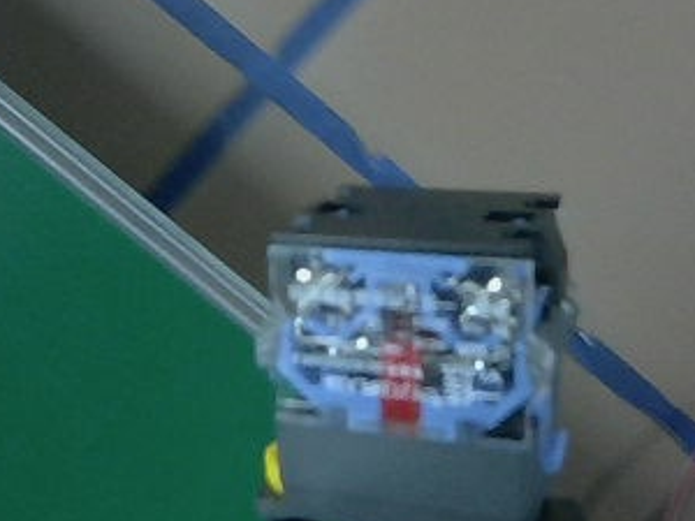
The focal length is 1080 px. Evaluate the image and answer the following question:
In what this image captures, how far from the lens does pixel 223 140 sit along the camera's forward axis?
33.3 cm

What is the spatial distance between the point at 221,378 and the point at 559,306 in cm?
15.5

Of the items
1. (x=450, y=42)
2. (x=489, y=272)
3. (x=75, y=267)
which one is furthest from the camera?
(x=450, y=42)

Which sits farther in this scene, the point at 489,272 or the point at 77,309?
the point at 77,309

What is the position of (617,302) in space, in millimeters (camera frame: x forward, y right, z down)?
(341, 85, 13)

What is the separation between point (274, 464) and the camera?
0.157m

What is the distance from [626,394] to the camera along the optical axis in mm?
348

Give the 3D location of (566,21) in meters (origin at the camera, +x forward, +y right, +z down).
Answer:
(0.320, 0.066, -0.072)

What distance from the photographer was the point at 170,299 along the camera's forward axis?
0.274 meters

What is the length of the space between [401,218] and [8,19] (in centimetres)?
22.5

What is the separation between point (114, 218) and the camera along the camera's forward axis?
26.9 centimetres

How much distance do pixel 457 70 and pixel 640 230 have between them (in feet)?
0.249

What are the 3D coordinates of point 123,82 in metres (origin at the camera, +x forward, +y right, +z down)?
(0.330, -0.069, -0.055)

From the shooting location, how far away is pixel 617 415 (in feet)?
1.149

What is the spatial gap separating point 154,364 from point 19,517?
5.6 centimetres

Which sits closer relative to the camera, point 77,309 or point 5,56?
point 77,309

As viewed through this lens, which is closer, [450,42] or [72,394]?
[72,394]

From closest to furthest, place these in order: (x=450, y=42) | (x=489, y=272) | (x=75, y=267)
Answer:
1. (x=489, y=272)
2. (x=75, y=267)
3. (x=450, y=42)

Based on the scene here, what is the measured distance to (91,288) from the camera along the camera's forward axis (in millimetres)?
274

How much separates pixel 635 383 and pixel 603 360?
0.043 feet

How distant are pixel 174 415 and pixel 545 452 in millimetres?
160

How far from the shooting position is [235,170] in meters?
0.336

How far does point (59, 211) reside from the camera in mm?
269
